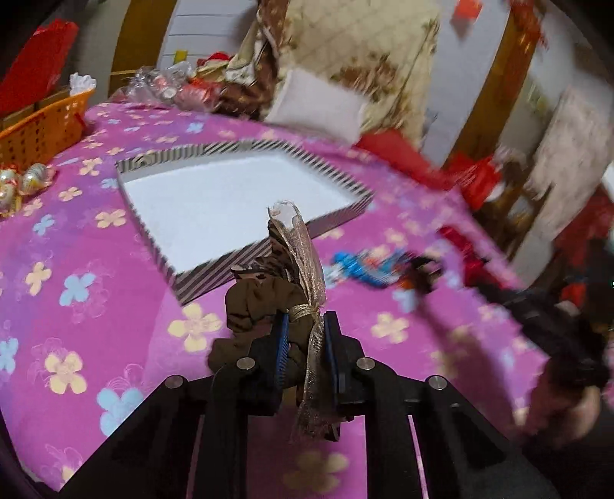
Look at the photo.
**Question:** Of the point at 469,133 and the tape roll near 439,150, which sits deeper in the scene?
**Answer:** Not in view

**Question:** What is the distance between the camera and the striped box near 200,284?
**Answer:** 16.9 centimetres

